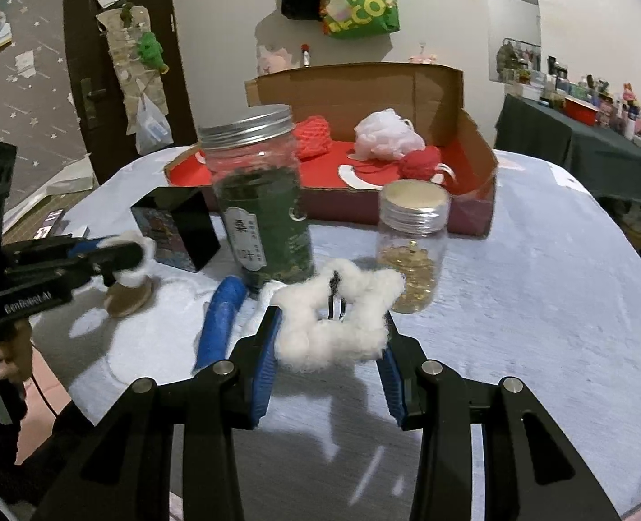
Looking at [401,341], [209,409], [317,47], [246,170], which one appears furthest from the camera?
[317,47]

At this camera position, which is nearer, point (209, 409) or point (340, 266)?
point (209, 409)

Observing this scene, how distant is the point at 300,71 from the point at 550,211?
1.410 ft

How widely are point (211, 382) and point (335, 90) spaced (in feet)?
1.504

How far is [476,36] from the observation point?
809 millimetres

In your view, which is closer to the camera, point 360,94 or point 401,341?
point 401,341

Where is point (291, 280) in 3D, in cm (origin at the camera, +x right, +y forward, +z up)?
(-1.9, 18.6, -1.3)

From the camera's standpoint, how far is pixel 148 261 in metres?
0.177

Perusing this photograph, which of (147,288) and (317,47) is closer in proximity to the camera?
(147,288)

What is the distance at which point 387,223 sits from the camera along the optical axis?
148 mm

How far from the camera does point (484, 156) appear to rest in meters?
0.212

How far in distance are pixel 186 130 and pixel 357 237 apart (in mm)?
1742

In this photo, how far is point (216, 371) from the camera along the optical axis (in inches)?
2.97

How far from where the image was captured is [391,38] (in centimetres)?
95.7

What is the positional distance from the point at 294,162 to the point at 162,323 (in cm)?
15.5

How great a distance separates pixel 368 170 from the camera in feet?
1.126

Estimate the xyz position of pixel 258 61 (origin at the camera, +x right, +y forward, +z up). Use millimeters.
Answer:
(-341, 1194, 1066)

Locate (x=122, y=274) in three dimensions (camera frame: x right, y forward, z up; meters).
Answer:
(-0.137, 0.157, -0.012)

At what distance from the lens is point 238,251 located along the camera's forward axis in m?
0.172

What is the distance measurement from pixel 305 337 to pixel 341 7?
126.4 cm

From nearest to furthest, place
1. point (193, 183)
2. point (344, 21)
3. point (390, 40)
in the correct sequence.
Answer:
point (193, 183)
point (344, 21)
point (390, 40)

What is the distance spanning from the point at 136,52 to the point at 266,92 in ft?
4.070

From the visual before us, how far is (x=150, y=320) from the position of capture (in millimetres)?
192
